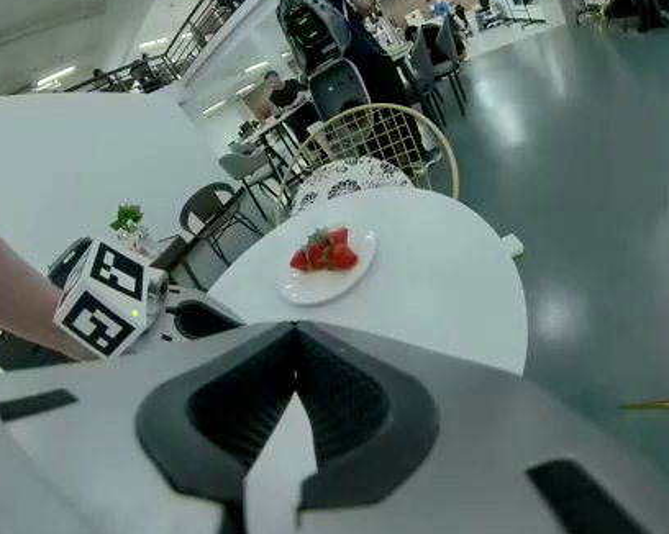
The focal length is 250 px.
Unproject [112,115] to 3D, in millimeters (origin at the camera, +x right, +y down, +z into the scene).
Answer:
(-2902, -1841, 2066)

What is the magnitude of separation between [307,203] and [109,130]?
3.326m

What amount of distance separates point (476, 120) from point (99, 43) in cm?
719.3

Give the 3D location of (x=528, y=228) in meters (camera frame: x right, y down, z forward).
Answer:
(0.837, -0.124, 0.944)

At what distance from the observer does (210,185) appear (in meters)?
2.038

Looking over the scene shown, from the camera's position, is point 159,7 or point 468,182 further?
point 159,7

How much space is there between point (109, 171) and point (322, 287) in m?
3.344

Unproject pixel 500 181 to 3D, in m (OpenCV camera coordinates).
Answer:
(0.918, -0.419, 1.189)

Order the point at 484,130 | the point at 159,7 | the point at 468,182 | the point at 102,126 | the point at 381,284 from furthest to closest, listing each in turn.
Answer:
the point at 159,7, the point at 102,126, the point at 484,130, the point at 468,182, the point at 381,284

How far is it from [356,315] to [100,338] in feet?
0.796

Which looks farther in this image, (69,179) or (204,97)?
(204,97)

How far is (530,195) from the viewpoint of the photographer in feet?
3.379

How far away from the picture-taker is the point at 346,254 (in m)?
0.311

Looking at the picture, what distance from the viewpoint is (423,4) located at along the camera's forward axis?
3.289 metres

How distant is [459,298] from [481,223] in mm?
99

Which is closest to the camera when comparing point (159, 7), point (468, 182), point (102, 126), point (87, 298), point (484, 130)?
point (87, 298)

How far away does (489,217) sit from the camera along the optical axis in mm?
1096

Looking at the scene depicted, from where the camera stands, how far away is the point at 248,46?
340.5cm

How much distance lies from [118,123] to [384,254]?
382.2 cm

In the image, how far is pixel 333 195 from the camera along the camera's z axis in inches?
29.89

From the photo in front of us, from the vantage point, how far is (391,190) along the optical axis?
15.75 inches

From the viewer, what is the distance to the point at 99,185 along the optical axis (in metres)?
1.992

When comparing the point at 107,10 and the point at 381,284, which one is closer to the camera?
the point at 381,284
